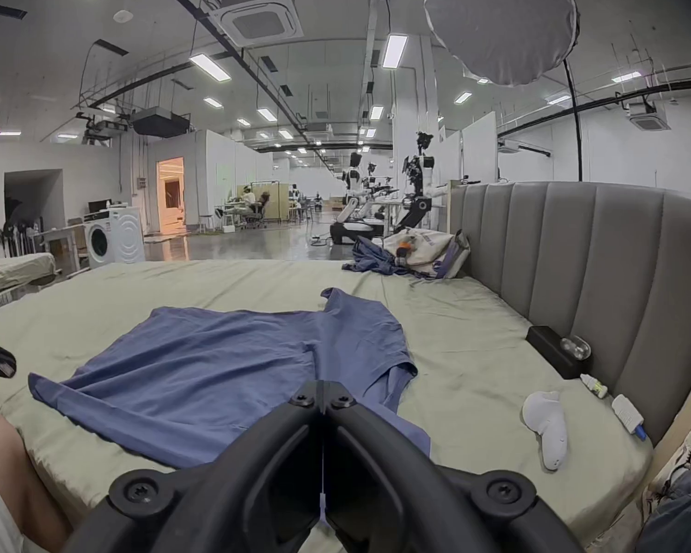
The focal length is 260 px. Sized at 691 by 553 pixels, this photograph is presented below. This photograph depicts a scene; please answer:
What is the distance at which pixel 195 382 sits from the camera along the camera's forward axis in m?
0.349

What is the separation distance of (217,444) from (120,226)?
3.311 metres

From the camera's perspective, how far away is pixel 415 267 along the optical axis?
3.198ft

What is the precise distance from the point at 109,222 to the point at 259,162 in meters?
5.957

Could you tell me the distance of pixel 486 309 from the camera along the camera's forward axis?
651mm

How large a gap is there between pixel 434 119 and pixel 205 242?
19.670 ft

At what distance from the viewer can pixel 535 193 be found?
1.772 feet

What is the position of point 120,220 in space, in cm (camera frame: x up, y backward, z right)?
(67.3, -228.4, -263.3)

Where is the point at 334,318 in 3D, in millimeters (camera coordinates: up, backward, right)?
(-94, -578, -24)

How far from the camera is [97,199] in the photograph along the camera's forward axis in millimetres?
4778

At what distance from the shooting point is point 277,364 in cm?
42.9

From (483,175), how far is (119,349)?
10.601ft

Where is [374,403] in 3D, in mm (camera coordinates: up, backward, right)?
(-179, -345, 44)

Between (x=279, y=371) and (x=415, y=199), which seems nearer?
(x=279, y=371)

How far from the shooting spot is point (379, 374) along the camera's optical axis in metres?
0.414

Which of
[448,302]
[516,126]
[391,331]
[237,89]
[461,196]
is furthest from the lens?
[516,126]

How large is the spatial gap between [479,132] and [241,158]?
689.5 cm

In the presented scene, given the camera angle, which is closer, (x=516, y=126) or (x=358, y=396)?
(x=358, y=396)

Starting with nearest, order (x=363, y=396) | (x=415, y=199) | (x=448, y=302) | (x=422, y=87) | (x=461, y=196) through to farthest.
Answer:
1. (x=363, y=396)
2. (x=448, y=302)
3. (x=461, y=196)
4. (x=415, y=199)
5. (x=422, y=87)

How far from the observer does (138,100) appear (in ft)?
15.436

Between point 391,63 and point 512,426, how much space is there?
549.3cm

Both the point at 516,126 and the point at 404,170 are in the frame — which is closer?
the point at 404,170

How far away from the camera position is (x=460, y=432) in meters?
0.287
